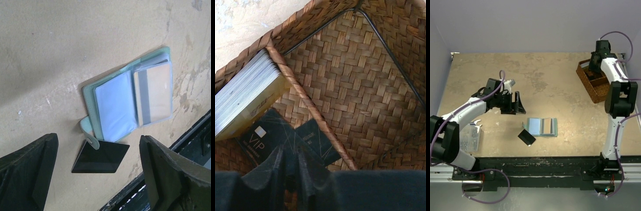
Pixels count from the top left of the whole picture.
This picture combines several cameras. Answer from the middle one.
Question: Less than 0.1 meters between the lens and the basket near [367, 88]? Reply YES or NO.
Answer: NO

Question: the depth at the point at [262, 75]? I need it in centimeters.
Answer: Roughly 14.6 centimeters.

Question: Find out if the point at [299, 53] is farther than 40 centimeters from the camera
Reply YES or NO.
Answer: NO

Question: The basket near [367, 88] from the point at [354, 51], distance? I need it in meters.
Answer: It's about 0.039 meters.

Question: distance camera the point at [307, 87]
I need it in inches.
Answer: I'd estimate 7.9 inches.

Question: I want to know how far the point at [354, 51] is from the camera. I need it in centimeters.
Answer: I'd estimate 20.2 centimeters.

